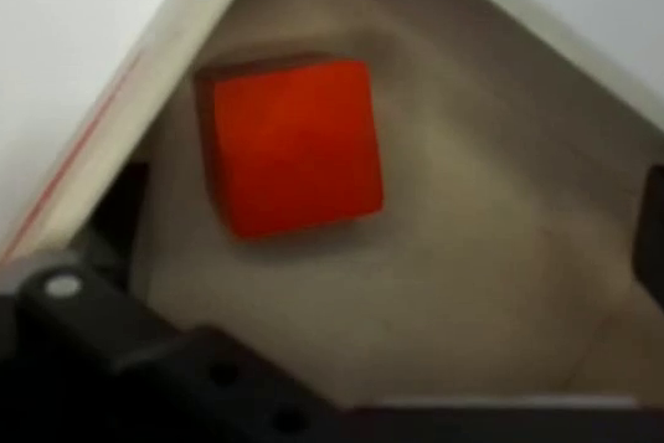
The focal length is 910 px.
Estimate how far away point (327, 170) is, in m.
0.180
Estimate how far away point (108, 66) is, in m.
0.193
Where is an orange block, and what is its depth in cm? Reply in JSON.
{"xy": [289, 113], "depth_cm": 17.7}
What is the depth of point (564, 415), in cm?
9.5
